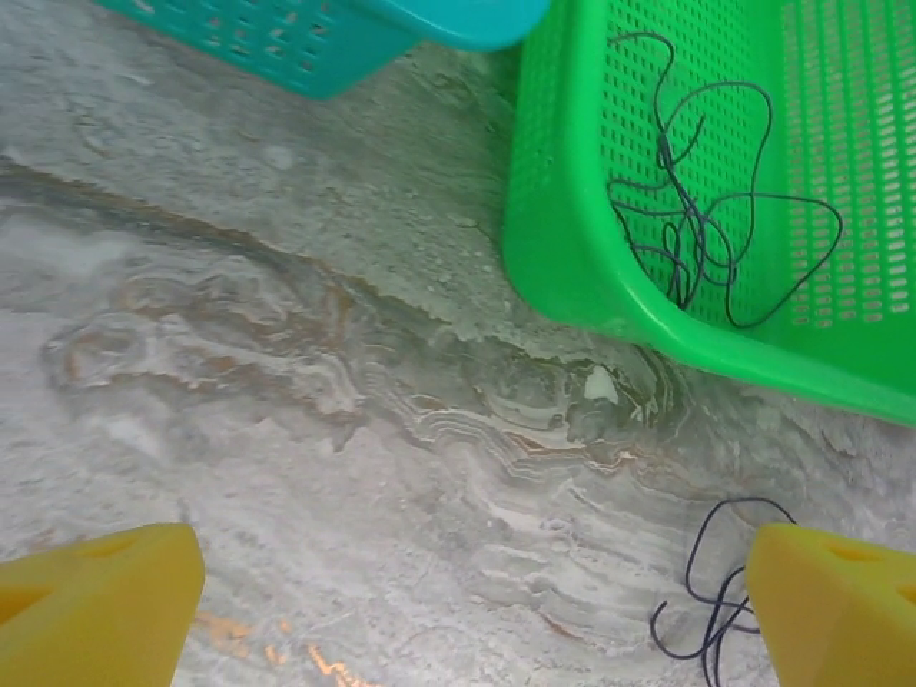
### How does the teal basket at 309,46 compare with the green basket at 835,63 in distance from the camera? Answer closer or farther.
closer

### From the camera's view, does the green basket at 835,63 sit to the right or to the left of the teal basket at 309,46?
right

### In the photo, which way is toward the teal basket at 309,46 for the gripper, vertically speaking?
up

